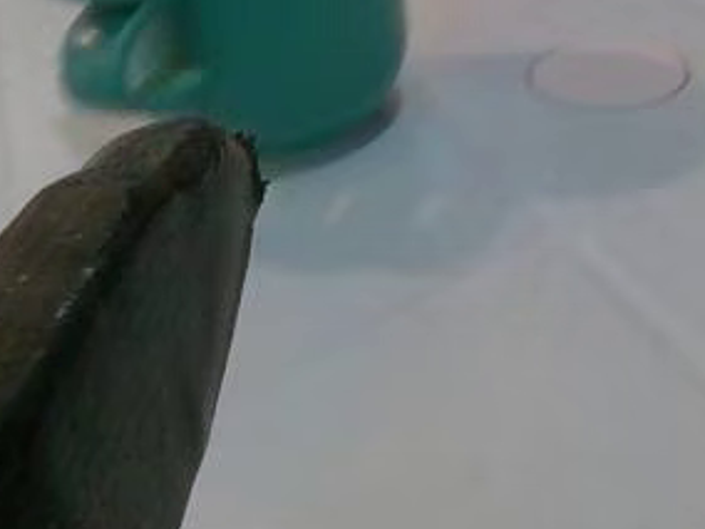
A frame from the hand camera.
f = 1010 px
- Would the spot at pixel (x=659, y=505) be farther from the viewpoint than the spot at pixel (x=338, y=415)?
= nope
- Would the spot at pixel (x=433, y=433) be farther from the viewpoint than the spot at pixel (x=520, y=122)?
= nope
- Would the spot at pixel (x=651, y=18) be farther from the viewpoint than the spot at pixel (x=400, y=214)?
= yep
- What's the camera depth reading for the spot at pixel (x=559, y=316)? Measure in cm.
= 20.1
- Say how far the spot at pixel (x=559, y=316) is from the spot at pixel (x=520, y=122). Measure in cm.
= 8.1
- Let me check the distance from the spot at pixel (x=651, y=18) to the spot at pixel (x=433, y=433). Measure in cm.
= 18.4
